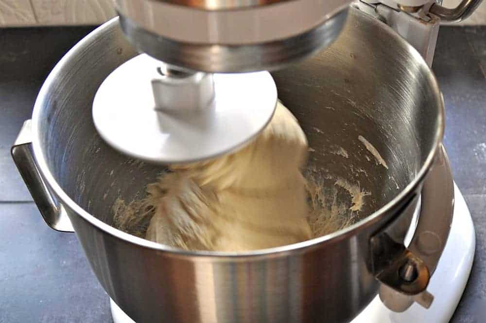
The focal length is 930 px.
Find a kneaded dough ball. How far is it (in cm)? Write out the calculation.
Location: (237, 195)
Edges: (147, 238), (304, 162)
Apparent span = sqrt((304 - 147)^2 + (238 - 162)^2) = 174 px
Real span: about 11.6 cm
Distance = focal length * real span / apparent span = 930 * 11.6 / 174 = 62.0 cm
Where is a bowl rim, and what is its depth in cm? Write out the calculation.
Location: (230, 255)
Edges: (35, 158), (425, 170)
Apparent span = sqrt((425 - 35)^2 + (170 - 158)^2) = 390 px
Real span: about 20.3 cm
Distance = focal length * real span / apparent span = 930 * 20.3 / 390 = 48.4 cm
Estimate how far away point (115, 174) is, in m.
0.643
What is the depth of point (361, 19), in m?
0.589
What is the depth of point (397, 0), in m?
0.569
